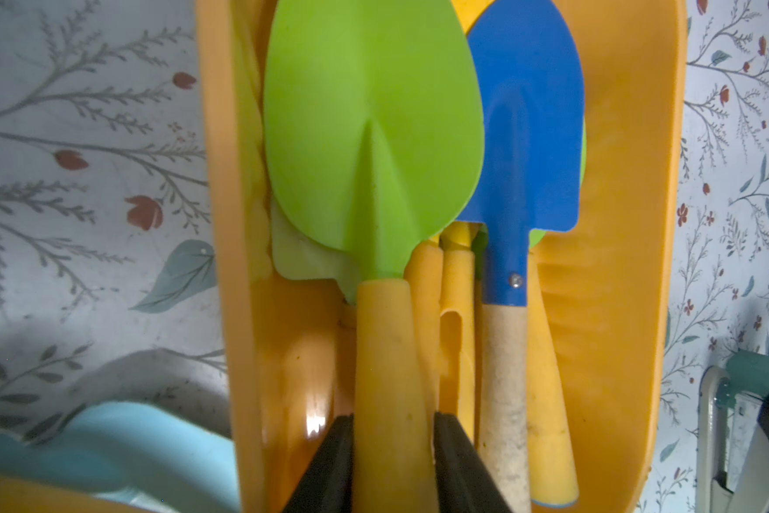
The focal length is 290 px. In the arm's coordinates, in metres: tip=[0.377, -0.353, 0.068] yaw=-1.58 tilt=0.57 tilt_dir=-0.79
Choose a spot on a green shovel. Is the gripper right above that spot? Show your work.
Green shovel: at (372, 137)
Going straight down, the gripper lands at: (390, 428)
Error right in the picture ~ -0.004 m
Error up in the picture ~ 0.086 m
Picture right, in the arm's axes = (cos(yaw), sin(yaw)) = (cos(-1.58), sin(-1.58)) = (-0.009, -1.000)
Picture up, in the arm's axes = (-sin(yaw), cos(yaw)) = (1.000, -0.009)
Move = error right * picture right + error up * picture up = -0.004 * (-0.009, -1.000) + 0.086 * (1.000, -0.009) = (0.086, 0.003) m
Goal = tip + move = (0.377, -0.353) + (0.086, 0.003) = (0.463, -0.350) m
Length of the move = sqrt(0.086**2 + 0.003**2) = 0.086 m
Lined up (within 0.02 m)? 0.086 >= 0.02, so no
